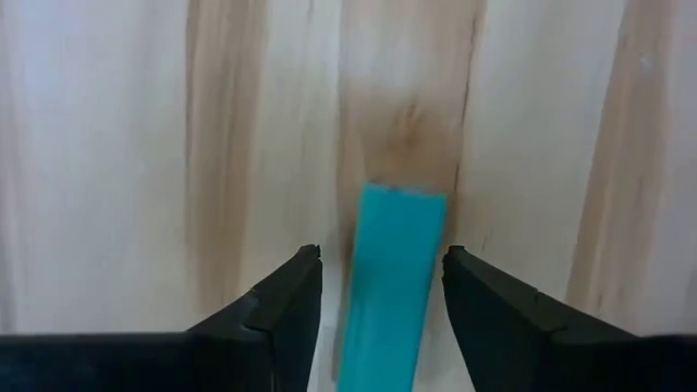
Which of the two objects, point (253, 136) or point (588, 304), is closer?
point (253, 136)

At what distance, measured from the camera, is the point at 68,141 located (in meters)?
0.101

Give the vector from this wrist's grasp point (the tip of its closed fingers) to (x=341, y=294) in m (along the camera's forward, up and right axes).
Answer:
(0.009, -0.013, -0.014)

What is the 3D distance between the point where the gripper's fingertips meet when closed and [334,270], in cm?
1.8

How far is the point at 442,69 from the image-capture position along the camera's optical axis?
0.348ft

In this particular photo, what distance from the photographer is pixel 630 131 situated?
115 mm

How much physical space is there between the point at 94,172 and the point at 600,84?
0.158 metres

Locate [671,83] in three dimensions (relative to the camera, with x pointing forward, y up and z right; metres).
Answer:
(0.113, 0.038, 0.103)

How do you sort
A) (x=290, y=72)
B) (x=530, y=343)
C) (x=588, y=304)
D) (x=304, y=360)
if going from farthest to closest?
(x=588, y=304) → (x=290, y=72) → (x=304, y=360) → (x=530, y=343)

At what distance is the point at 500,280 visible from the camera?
0.080 meters

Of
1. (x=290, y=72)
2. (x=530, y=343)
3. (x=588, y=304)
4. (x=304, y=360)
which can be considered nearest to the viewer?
(x=530, y=343)

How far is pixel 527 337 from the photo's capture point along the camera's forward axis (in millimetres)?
63

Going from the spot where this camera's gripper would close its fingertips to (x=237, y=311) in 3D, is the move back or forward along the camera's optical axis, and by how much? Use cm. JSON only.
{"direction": "back", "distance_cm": 4.4}

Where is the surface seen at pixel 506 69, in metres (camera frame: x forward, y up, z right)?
(0.108, 0.040, 0.048)

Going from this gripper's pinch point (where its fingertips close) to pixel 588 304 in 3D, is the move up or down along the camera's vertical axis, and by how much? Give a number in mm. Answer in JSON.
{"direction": "down", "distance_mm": 19}

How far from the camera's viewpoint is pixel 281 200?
0.361 feet

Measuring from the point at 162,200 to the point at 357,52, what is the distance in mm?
74

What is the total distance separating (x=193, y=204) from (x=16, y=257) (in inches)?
2.21

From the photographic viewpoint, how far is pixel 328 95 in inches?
4.13

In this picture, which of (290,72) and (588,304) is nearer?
(290,72)

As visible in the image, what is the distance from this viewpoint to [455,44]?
10.5 centimetres

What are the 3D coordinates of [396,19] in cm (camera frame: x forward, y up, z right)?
(10.2, 5.3, 1.3)

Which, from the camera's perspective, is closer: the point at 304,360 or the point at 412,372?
the point at 304,360

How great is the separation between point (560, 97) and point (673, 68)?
1.50 inches

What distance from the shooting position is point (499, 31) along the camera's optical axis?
4.14 inches
